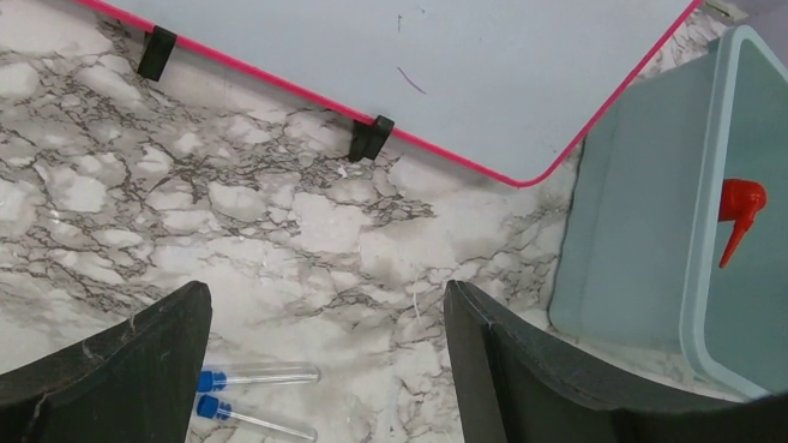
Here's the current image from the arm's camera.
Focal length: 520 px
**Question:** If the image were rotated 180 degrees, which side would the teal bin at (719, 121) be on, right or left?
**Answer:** left

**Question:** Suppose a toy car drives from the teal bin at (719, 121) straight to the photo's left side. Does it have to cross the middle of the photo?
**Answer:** yes

